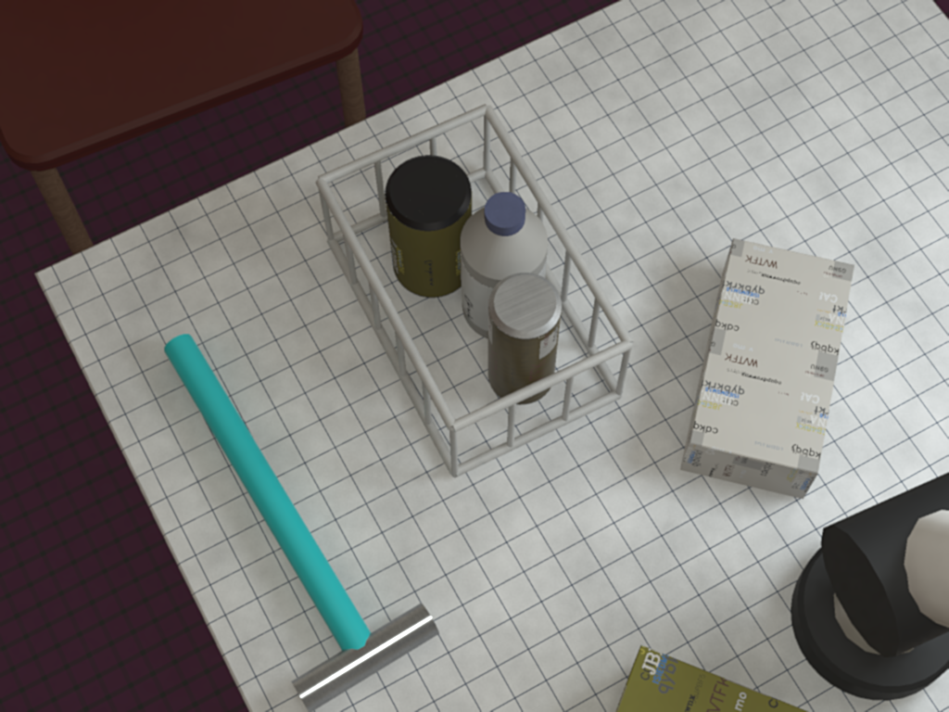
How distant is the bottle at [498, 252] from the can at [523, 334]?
roughly 7.0 cm

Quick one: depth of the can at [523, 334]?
The camera is 110.6 cm from the can at [523, 334].

